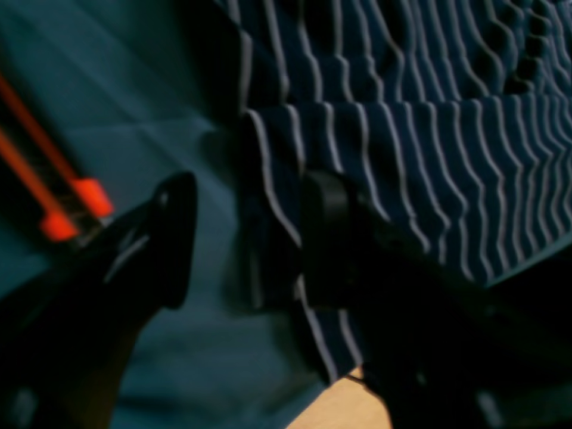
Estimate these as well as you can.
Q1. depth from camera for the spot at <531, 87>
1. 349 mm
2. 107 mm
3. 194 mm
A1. 1

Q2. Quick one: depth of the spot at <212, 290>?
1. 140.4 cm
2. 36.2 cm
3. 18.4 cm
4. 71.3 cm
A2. 3

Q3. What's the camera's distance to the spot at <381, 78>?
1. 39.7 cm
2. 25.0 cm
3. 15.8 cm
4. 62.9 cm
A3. 2

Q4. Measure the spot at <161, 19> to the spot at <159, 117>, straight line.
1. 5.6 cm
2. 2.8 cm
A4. 1

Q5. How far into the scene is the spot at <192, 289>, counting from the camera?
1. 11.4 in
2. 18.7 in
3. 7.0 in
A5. 3

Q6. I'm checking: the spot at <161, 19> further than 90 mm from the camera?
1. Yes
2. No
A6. 1

